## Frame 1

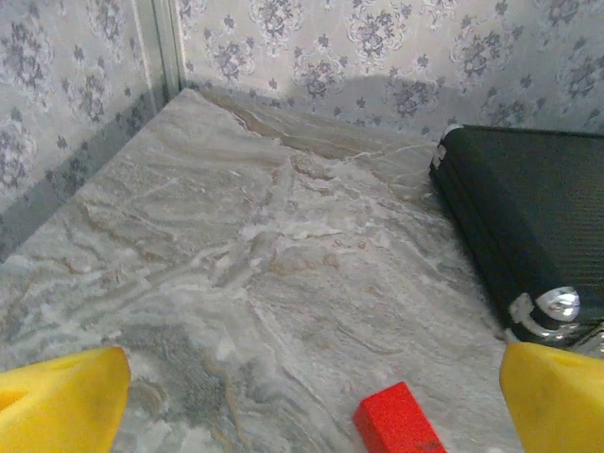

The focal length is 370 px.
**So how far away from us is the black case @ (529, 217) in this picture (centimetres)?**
26.7

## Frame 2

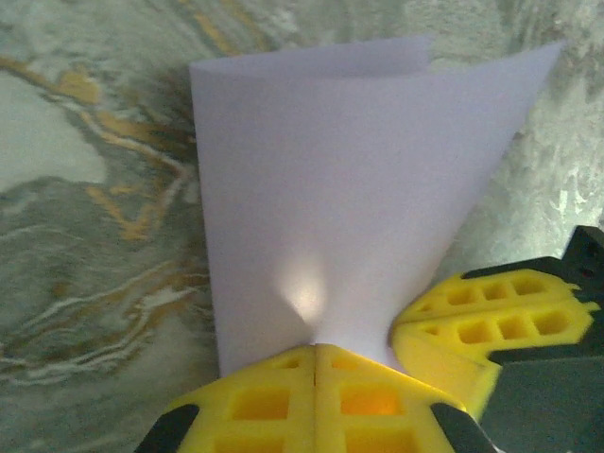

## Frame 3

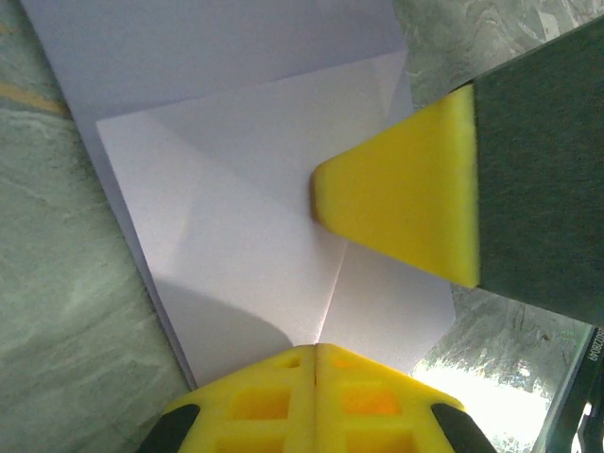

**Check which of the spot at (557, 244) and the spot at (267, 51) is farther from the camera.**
spot at (267, 51)

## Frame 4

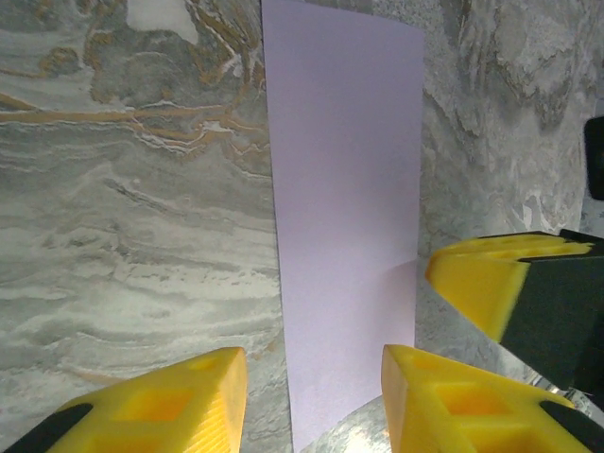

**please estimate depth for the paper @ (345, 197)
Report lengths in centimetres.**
17.6

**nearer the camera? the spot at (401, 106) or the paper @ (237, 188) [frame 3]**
paper @ (237, 188)

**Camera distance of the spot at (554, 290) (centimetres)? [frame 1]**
22.6

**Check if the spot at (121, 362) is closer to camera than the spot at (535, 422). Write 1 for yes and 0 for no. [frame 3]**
1

